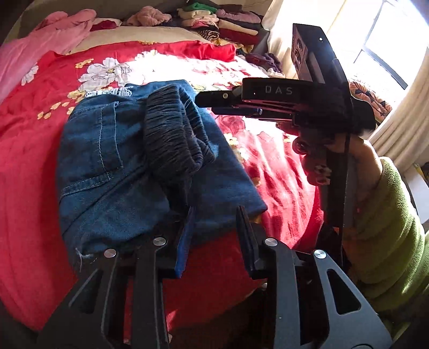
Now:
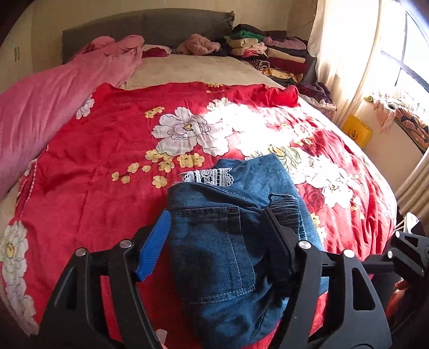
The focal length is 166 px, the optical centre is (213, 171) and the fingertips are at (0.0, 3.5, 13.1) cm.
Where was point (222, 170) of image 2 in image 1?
[123, 88]
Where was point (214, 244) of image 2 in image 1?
[86, 132]
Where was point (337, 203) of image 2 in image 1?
[264, 131]
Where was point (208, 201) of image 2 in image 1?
[96, 105]
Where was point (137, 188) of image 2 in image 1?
[54, 119]
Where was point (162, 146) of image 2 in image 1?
[83, 87]
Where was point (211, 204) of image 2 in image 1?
[96, 106]
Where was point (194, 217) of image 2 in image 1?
[78, 117]
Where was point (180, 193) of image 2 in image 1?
[77, 106]
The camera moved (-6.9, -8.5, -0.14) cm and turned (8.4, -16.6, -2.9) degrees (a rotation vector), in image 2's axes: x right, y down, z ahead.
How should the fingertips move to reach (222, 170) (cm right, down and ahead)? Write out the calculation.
Match in image 1: (123, 88)
Lens distortion: too large to triangulate
Estimated depth ≈ 21.7 cm
Right of the camera = (x − centre x) × depth / focal length = (222 − 213) × 21.7 / 166 = 1.2 cm
Down from the camera = (y − centre y) × depth / focal length = (170 − 171) × 21.7 / 166 = -0.1 cm
From the fingertips = (right, down, depth) − fingertips = (1.2, -0.1, 21.7) − (0.0, 3.5, 13.1) = (1.2, -3.6, 8.6) cm
Is that point where the fingertips would close? no
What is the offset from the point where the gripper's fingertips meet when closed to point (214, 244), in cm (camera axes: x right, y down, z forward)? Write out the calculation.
Match in image 1: (86, 132)
Lens distortion: too large to triangulate
Estimated depth ≈ 14.0 cm
Right of the camera ≈ 0.1 cm
Down from the camera ≈ 6.6 cm
From the fingertips = (right, down, depth) − fingertips = (0.1, 6.6, 14.0) − (0.0, 3.5, 13.1) = (0.1, 3.1, 0.9) cm
Is that point where the fingertips would close? no
